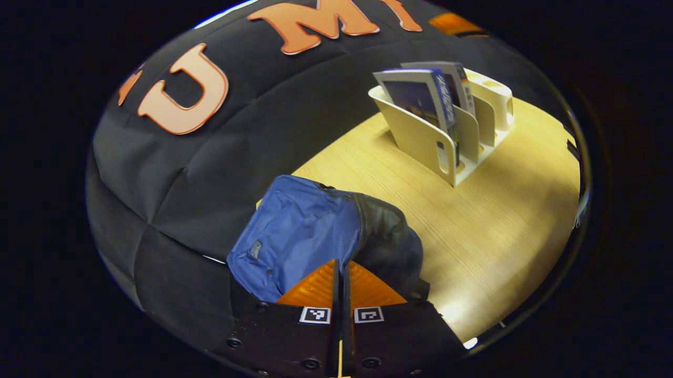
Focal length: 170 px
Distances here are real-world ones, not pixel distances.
Input: Give an estimate of the distance between pixel 203,224 and pixel 216,162.
Output: 31.0 centimeters.
Input: Tell me how far it is between pixel 319,307 and pixel 398,86.
Output: 36.8 centimeters.
Input: Tell me the distance from the viewpoint to pixel 203,224.
Output: 53.4 centimeters.
Input: Next: depth of pixel 450,296 minus depth of pixel 319,307.
Output: 11.2 centimeters.
